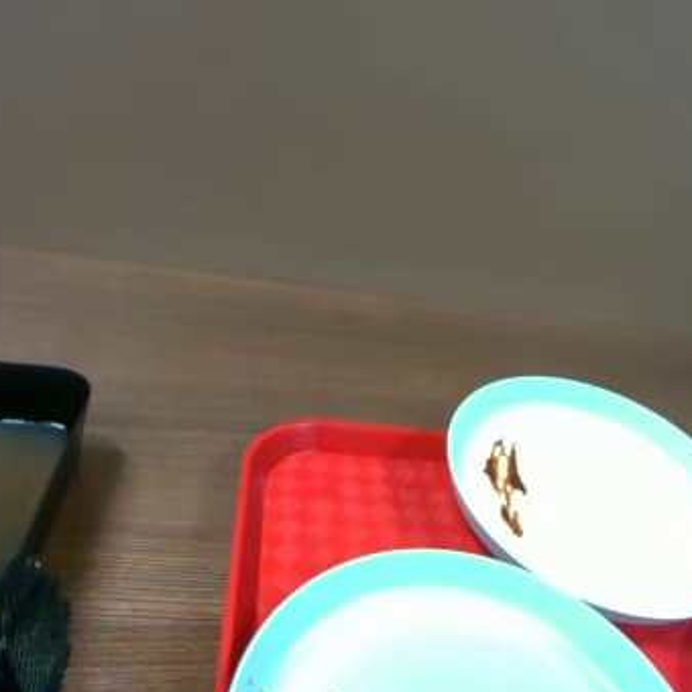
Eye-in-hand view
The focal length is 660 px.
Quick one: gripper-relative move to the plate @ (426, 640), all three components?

Right 1.4 cm, down 16.4 cm, forward 13.9 cm

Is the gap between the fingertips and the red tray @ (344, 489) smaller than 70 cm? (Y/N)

Y

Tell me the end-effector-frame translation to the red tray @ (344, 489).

Left 2.8 cm, down 15.3 cm, forward 23.4 cm

